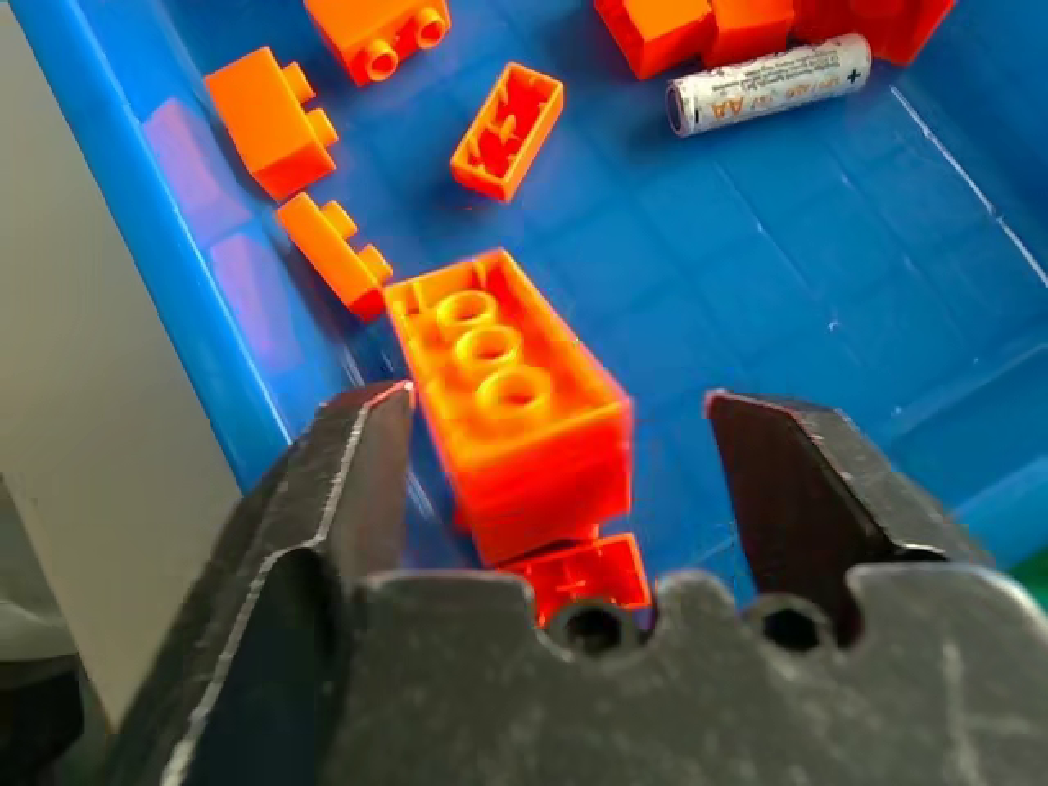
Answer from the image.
**Would the orange brick near 282,140 go between two walls 0.8 cm apart?**
no

